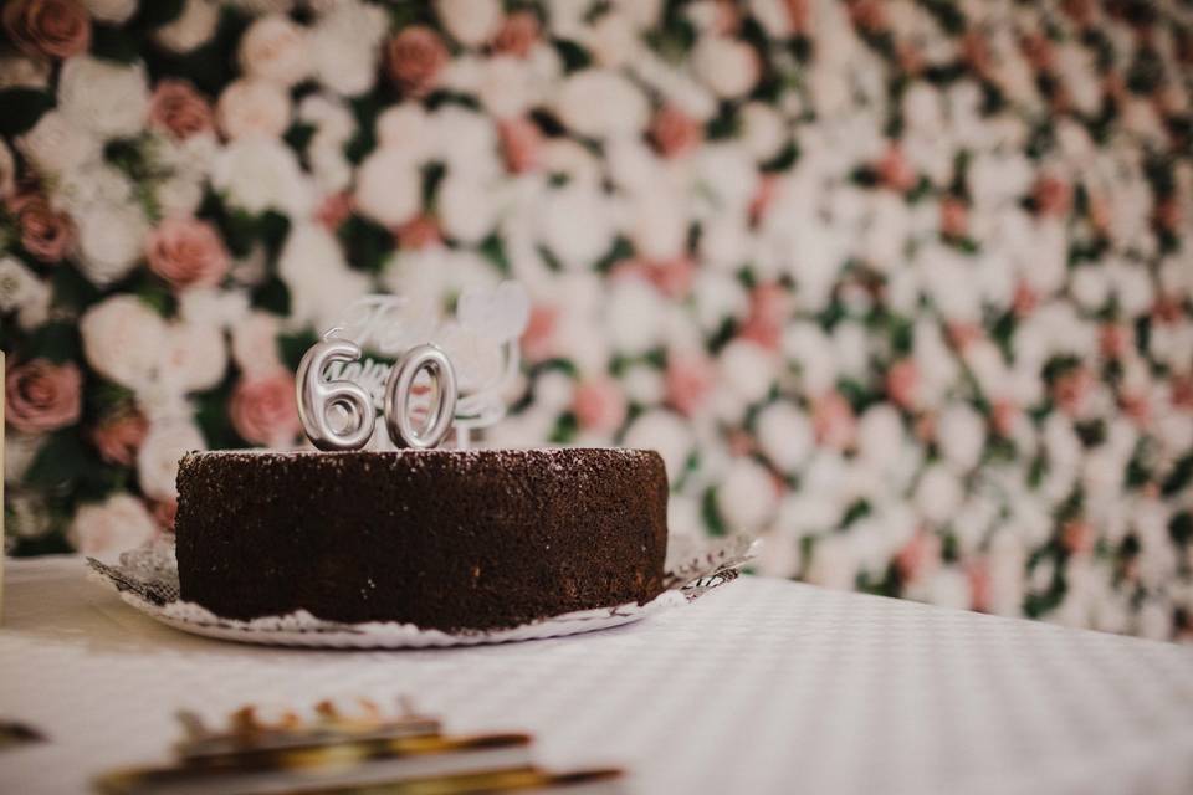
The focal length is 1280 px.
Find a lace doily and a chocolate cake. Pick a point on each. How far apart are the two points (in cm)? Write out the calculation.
Lace doily: at (311, 630), depth ≈ 59.3 cm
Chocolate cake: at (421, 534), depth ≈ 61.3 cm
Difference in the image plane ≈ 6.4 cm
Depth difference = 61.3 - 59.3 = 2.0 cm
Total distance = √(difference in the image plane² + depth difference²) = √(6.4² + 2.0²) = 6.7 cm
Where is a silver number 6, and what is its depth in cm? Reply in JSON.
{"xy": [332, 396], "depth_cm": 65.8}
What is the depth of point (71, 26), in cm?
97.4
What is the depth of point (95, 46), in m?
0.98
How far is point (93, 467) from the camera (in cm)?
97.5
